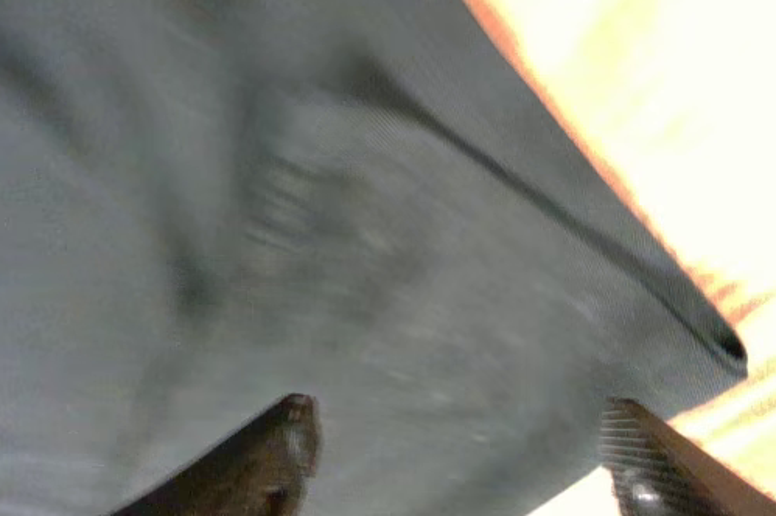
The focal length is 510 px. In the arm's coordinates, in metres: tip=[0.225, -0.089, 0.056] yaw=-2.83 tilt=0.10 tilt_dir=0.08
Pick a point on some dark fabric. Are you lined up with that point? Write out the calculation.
Dark fabric: at (294, 207)
Where the gripper would land: (483, 260)
Gap right in the picture ≈ -0.060 m
Gap up in the picture ≈ 0.015 m
Picture right, in the arm's axes = (cos(yaw), sin(yaw)) = (cos(-2.83), sin(-2.83)) = (-0.952, -0.307)
Picture up, in the arm's axes = (-sin(yaw), cos(yaw)) = (0.307, -0.952)
Move = gap right × picture right + gap up × picture up = -0.060 × (-0.952, -0.307) + 0.015 × (0.307, -0.952) = (0.062, 0.004) m
New position = tip + move = (0.225, -0.089) + (0.062, 0.004) = (0.287, -0.085) m
Length of the move = √(0.062² + 0.004²) = 0.062 m
Lined up (within 0.02 m)? 0.062 ≥ 0.02, so no
